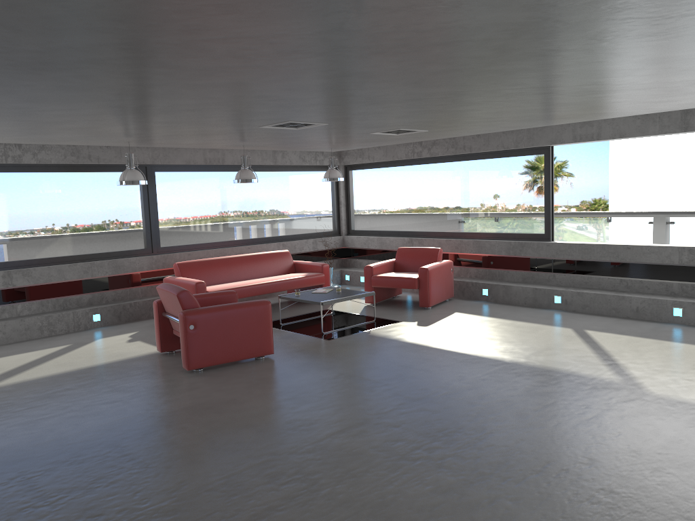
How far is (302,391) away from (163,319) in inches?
93.6

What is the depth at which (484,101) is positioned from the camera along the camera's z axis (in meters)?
5.60

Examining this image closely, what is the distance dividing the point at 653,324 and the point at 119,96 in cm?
685

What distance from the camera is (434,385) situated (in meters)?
5.70

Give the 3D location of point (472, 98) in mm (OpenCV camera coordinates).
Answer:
(1110, -1449, 5366)

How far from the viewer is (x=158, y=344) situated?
722 cm

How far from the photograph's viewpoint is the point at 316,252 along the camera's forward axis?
12.3 metres

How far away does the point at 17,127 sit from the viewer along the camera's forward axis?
6.05m

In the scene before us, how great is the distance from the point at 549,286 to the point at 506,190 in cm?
181

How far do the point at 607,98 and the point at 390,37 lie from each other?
340cm

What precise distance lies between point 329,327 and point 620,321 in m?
3.92

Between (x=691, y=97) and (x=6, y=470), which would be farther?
(x=691, y=97)

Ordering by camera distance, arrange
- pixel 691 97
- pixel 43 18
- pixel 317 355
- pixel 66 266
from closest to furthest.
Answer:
1. pixel 43 18
2. pixel 691 97
3. pixel 317 355
4. pixel 66 266

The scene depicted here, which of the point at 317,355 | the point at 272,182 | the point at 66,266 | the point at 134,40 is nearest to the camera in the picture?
the point at 134,40

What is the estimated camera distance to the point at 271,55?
11.3 feet

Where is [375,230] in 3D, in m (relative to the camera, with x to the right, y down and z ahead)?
(0.58, -0.62, 12.38)

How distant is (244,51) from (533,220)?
736cm

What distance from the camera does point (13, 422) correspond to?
204 inches

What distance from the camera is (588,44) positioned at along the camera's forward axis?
11.5 ft

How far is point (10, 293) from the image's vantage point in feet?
27.9

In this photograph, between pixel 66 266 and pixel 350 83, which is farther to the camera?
pixel 66 266

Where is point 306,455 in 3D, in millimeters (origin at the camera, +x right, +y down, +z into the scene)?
(-291, 1385, 4272)

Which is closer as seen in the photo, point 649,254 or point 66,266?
point 649,254
